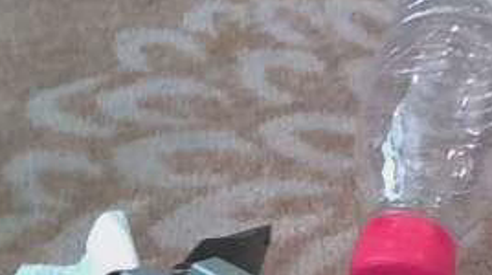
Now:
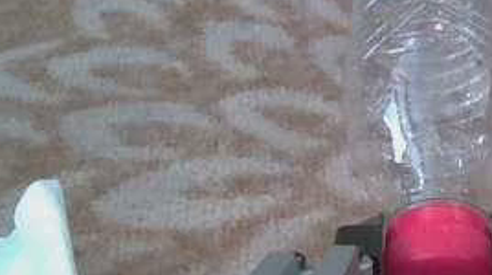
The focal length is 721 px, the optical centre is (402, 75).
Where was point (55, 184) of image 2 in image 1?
[120, 213]
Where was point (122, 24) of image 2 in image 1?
[161, 57]
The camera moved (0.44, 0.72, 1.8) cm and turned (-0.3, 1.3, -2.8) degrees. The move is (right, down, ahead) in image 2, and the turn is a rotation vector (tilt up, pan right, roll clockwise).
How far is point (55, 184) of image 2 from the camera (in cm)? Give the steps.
In image 1: (120, 213)
Lens distortion: small
Corrected for the turn = (120, 213) rotated by (0.3, -1.3, 2.8) degrees = (95, 196)
Shift in x = 95 - 55 = 40 px
Pixels from centre = 95 - 402 = -307 px
Depth = (focal length * move right - pixels from centre * move ahead) / shift = (721 * 0.44 - (-307) * 1.8) / 40 = (317.24 - (-552.6)) / 40 = 869.84 / 40 = 21.7 cm
